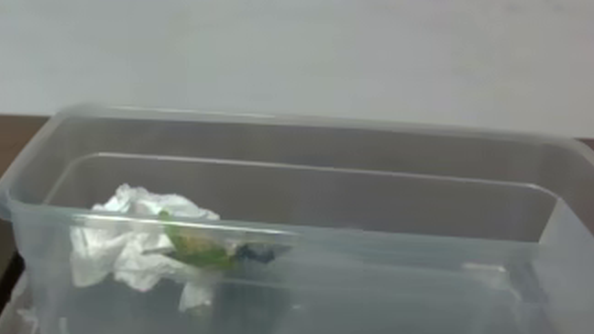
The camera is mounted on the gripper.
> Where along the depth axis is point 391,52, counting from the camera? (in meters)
I'd estimate 0.60 meters.
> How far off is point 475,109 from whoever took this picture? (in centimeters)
63 centimeters, roughly.
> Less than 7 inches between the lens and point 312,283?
No
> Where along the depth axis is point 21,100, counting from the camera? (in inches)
About 23 inches.
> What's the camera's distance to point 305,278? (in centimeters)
Approximately 28 centimeters.
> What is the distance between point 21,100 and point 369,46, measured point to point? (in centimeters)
35 centimeters
